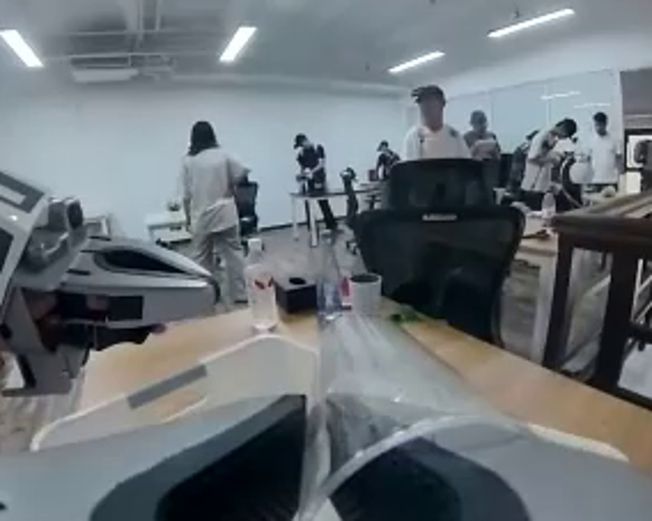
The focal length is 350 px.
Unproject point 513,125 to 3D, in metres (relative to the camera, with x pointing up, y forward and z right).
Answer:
(2.060, 4.761, 2.933)

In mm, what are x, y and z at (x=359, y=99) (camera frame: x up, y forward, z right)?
(3008, 6044, 638)

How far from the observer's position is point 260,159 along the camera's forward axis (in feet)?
18.372

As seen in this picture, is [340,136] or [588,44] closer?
[588,44]

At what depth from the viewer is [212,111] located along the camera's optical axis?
511.2cm

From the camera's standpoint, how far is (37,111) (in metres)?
3.955

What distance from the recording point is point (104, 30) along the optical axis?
364.6 cm

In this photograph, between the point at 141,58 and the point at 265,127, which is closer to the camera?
the point at 141,58

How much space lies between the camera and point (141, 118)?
468.0 centimetres

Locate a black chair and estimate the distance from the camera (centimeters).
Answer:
(446, 246), 100.1 centimeters

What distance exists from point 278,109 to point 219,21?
173.6 cm

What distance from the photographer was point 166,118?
484.5 cm

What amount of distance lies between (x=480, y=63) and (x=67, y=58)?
6377 mm

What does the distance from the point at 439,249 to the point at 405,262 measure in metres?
0.115

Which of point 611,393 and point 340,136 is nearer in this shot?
point 611,393

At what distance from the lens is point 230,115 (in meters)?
5.247

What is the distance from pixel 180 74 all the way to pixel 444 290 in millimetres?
5355

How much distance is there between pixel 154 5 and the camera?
3299 mm
